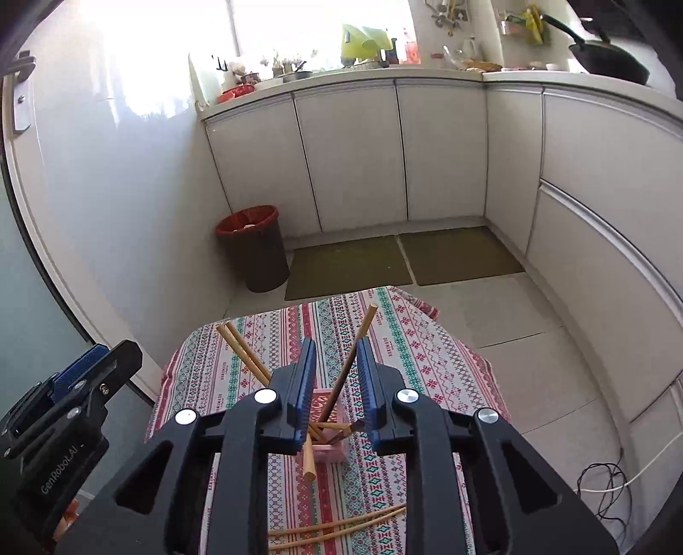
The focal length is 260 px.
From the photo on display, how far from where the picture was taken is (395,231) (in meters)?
1.212

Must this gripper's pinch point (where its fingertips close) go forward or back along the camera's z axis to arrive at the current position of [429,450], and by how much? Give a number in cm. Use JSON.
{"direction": "back", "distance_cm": 7.4}

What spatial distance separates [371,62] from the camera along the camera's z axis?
1021 millimetres

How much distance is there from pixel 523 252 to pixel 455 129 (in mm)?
571

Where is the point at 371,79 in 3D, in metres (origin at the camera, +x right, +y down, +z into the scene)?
(0.129, -0.769, 0.773)

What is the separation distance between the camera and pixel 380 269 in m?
1.056

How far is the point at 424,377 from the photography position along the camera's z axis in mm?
380

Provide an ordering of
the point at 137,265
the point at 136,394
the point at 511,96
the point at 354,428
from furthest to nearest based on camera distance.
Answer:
the point at 511,96
the point at 137,265
the point at 136,394
the point at 354,428

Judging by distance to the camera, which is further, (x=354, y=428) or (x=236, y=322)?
(x=236, y=322)

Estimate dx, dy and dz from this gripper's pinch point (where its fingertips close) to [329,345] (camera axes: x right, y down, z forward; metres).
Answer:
(-0.015, 0.075, 0.331)

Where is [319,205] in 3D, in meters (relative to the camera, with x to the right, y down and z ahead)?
(-0.077, -0.335, 1.117)

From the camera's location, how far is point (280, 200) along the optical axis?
1095mm

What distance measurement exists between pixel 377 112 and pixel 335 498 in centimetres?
112.5

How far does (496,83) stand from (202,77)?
1202mm

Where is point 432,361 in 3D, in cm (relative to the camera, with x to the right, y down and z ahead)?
(15.8, 13.1, 40.2)

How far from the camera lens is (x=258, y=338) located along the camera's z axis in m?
0.498

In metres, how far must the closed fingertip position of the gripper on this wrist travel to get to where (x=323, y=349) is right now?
0.337

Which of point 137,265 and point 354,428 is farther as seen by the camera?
point 137,265

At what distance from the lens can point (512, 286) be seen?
83.7 cm

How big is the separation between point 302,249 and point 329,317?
0.823 meters

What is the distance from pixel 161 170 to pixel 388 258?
934 millimetres

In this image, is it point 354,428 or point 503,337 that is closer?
point 354,428

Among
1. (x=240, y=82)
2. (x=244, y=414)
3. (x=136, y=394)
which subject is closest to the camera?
(x=244, y=414)

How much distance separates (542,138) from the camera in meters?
0.542

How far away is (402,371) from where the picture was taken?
0.398 metres

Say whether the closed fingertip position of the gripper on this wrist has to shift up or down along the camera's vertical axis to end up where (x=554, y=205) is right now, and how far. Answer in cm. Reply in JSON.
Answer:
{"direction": "up", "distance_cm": 27.4}

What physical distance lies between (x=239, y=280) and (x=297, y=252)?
1.025 ft
